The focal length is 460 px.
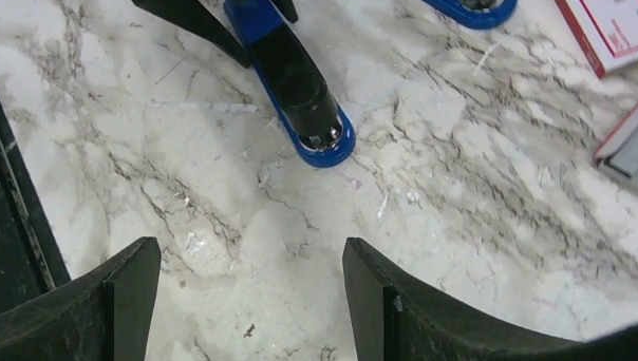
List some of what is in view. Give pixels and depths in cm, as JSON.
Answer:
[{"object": "grey tray", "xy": [627, 122], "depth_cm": 24.8}, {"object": "small flat pink-and-white box", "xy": [617, 12], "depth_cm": 26.7}, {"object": "stapler", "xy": [295, 91], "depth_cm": 23.7}]

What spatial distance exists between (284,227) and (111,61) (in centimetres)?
20.2

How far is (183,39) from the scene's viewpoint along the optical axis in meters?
0.340

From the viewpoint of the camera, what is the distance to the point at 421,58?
294 millimetres

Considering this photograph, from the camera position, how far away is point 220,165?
30.1 cm

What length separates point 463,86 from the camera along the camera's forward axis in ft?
0.929

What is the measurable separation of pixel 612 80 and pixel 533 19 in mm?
56

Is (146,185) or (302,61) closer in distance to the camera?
(302,61)

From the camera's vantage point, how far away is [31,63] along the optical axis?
0.370 metres

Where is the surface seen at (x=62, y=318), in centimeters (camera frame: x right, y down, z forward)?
(-4.6, 2.5, 7.7)

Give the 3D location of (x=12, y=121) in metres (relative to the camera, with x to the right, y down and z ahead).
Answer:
(-0.255, -0.049, 0.355)

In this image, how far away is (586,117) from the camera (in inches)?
10.35

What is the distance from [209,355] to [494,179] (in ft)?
0.625

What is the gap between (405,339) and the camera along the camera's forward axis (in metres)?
0.085

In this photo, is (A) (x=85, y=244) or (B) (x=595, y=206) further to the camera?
(A) (x=85, y=244)

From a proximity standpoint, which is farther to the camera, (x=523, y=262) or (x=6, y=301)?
(x=6, y=301)

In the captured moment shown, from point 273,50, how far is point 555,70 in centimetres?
16.0

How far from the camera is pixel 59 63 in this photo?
0.362 m
